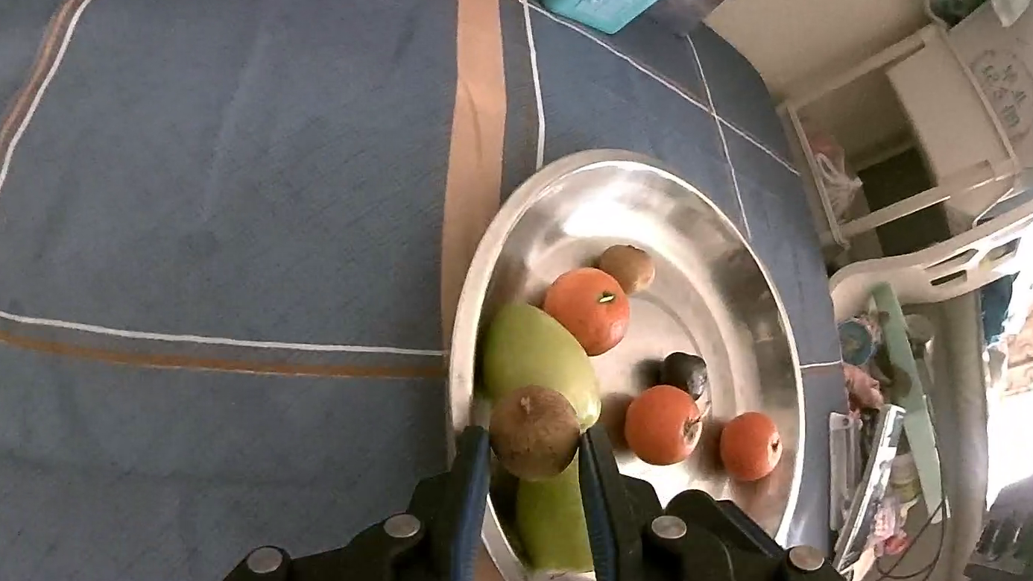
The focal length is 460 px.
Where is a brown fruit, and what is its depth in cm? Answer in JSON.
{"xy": [534, 432], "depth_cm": 11.8}
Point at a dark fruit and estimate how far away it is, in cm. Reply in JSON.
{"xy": [684, 376], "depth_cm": 21.3}
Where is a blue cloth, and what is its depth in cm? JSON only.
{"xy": [222, 151], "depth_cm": 13.0}
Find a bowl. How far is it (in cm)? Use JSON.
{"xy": [736, 240], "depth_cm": 25.0}
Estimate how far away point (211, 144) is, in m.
0.13
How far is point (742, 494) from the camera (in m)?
0.24
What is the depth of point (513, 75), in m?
0.21
